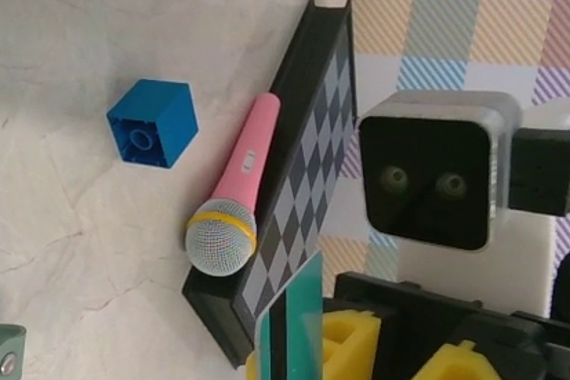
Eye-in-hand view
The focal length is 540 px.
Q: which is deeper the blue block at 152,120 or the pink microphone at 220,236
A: The pink microphone
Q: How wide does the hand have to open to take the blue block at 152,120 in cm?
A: 5.2 cm
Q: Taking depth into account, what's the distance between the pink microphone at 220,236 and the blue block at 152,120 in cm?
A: 11.7 cm
